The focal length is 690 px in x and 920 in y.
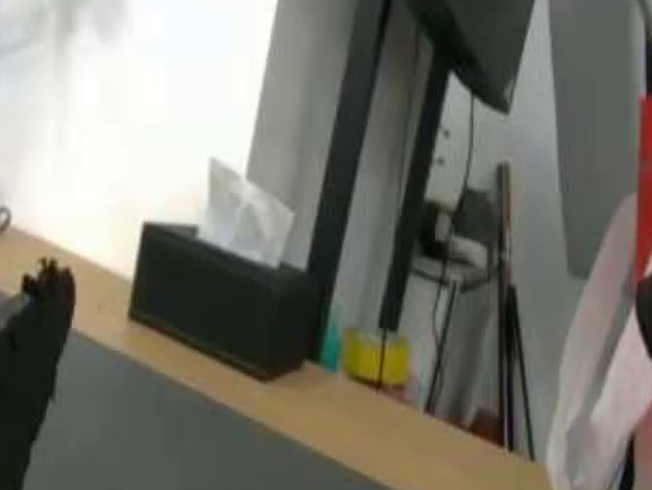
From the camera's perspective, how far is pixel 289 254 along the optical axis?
1.156m

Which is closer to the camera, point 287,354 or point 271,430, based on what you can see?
point 271,430

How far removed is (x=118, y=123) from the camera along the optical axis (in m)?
1.070

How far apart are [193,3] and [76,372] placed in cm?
54.7

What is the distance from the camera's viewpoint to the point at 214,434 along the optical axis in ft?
1.914

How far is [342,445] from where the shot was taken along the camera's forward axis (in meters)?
0.654

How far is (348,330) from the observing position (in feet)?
4.419

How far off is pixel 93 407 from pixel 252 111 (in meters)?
0.506

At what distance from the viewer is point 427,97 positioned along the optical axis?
156.6cm

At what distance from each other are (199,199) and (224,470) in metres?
0.535

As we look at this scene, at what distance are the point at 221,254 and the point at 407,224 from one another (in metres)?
0.840

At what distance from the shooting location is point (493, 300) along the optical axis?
2920 millimetres

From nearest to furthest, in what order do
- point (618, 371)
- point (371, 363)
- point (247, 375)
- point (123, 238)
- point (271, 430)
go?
point (618, 371) → point (271, 430) → point (247, 375) → point (123, 238) → point (371, 363)

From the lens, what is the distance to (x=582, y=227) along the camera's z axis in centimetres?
207.3

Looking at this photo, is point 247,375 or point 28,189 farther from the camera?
point 28,189

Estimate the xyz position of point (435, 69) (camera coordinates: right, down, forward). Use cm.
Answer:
(24.5, -29.2, 155.3)

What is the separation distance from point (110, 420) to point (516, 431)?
2.715 m

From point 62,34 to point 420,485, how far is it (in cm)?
82.0

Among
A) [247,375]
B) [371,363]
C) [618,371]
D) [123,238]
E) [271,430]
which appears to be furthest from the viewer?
[371,363]

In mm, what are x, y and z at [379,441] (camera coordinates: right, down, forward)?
(54, 150, 686)

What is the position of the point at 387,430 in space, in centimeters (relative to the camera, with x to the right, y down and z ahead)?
(6.6, 14.9, 72.4)

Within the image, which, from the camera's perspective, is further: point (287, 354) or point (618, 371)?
point (287, 354)

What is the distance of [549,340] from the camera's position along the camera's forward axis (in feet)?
9.721
